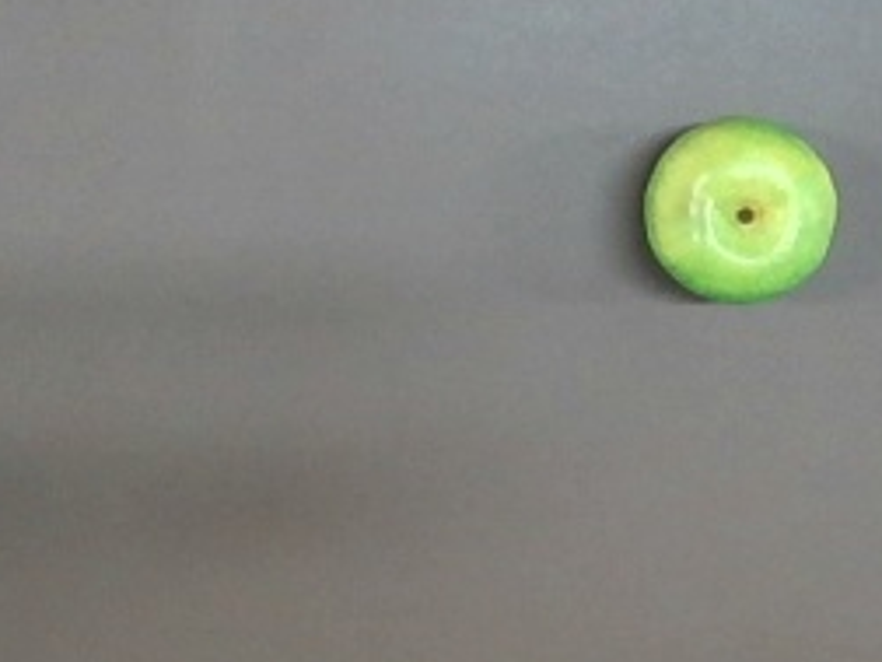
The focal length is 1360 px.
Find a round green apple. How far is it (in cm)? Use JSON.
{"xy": [743, 204], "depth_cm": 57.6}
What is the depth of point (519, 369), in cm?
64.8
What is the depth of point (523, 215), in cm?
63.7
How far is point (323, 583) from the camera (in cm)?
66.4
